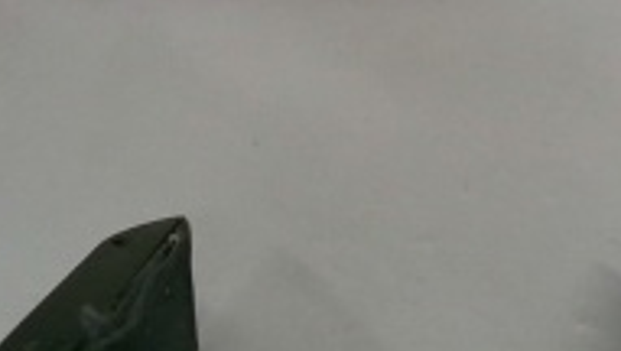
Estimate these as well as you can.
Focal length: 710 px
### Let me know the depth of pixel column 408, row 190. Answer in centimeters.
about 11.9 centimeters

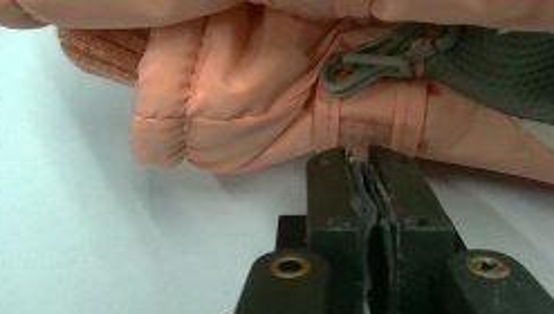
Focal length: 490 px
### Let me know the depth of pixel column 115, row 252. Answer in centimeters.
about 12.7 centimeters

